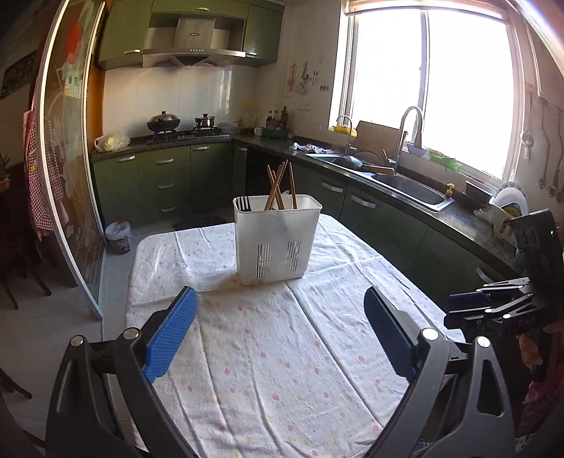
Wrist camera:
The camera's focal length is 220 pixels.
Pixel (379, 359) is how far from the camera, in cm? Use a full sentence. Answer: The camera sees pixel (379, 359) at a depth of 27.6 cm.
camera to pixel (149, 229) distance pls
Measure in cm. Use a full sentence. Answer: Seen from the camera, pixel (149, 229) lies at a depth of 174.6 cm.
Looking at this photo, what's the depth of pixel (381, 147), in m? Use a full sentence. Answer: Along the camera's viewing axis, pixel (381, 147) is 1.206 m out.
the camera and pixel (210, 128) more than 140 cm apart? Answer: yes
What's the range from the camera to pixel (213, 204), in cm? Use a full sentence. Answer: The distance between the lens and pixel (213, 204) is 203.3 cm.
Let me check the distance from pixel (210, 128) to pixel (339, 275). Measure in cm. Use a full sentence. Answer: A string stretched from pixel (210, 128) to pixel (339, 275) would measure 195.0 cm.
